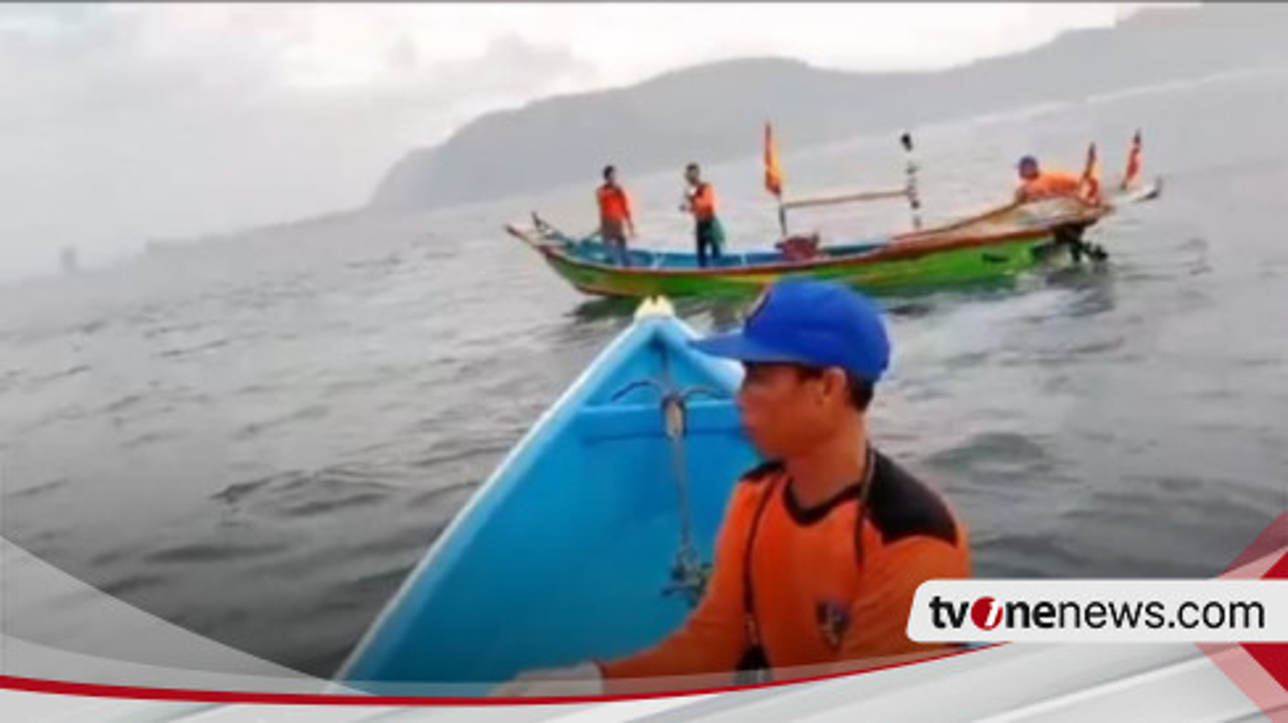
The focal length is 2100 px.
The estimated distance from the orange shirt @ (814, 576) to the man wearing blue cap @ (801, 518) is 8 centimeters.
In the real world, the longest dimension of the blue baseball cap @ (808, 331) is about 26 centimeters.
